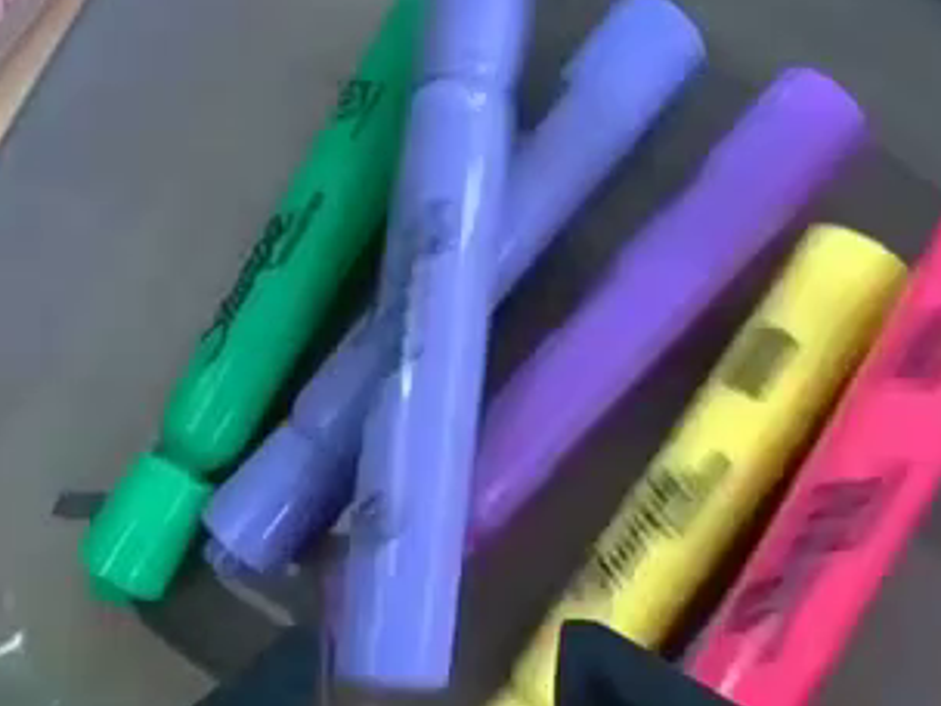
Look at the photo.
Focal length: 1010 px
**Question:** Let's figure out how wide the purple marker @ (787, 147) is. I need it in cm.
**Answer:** around 1.5 cm

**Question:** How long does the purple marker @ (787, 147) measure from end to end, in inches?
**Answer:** around 3.5 in

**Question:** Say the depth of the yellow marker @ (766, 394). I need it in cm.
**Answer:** around 15.7 cm

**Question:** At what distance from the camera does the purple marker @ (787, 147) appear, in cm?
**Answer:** around 16.0 cm

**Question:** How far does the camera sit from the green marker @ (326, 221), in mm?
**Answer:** around 172 mm

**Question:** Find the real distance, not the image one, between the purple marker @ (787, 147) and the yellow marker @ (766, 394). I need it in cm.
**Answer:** around 4.1 cm

